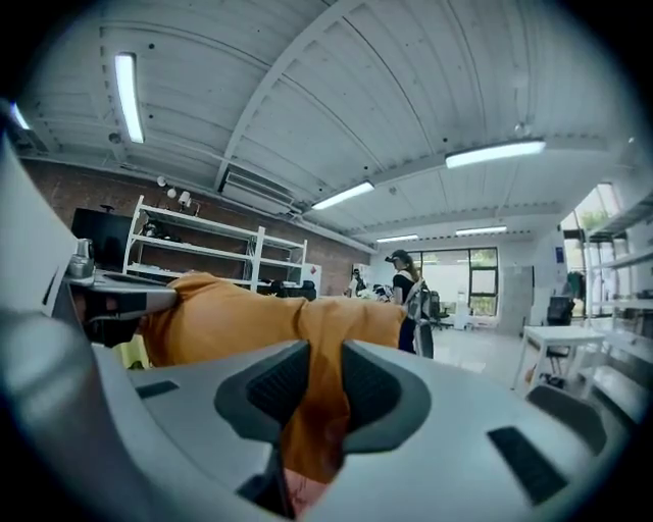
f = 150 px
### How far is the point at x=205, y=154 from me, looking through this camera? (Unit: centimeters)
Close to 163.3cm.

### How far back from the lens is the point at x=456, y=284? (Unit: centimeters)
Somewhere near 360.4cm.

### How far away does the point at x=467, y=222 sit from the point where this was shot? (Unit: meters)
2.796m, roughly.

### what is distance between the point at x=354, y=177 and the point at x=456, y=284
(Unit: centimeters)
The distance is about 402.3cm.

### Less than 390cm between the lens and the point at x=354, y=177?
Yes

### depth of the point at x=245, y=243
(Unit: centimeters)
It's 278.3cm away.

